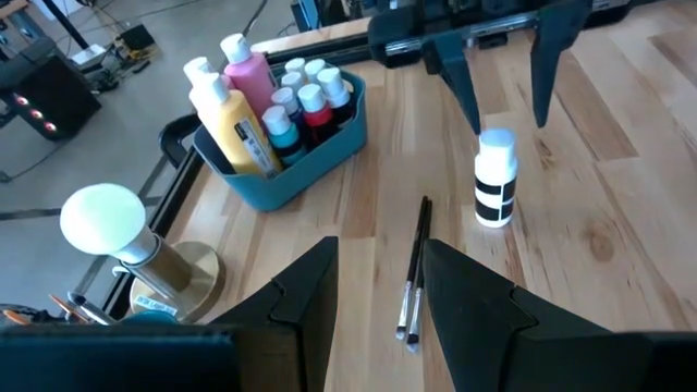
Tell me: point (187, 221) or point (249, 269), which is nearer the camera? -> point (249, 269)
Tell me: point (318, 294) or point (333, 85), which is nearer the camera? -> point (318, 294)
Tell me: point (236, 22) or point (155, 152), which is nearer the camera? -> point (155, 152)
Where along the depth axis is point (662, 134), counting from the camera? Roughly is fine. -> It's roughly 0.36 m from the lens.
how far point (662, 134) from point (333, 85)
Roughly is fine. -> 0.35 m
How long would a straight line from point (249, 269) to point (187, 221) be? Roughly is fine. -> roughly 0.14 m
